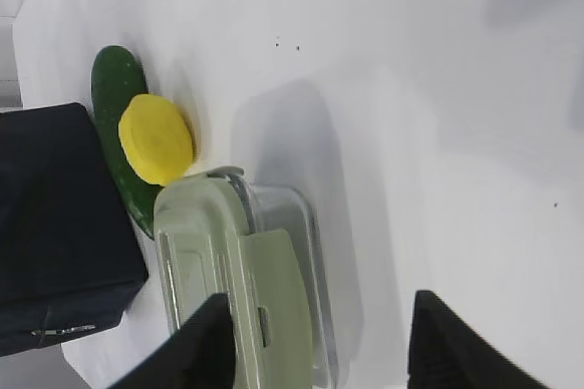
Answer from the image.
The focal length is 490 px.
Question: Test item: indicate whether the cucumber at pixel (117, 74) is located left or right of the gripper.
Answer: left

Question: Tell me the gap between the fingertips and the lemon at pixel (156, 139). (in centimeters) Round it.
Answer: 26 centimeters

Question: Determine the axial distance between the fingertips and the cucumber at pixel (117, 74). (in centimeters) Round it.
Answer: 32 centimeters

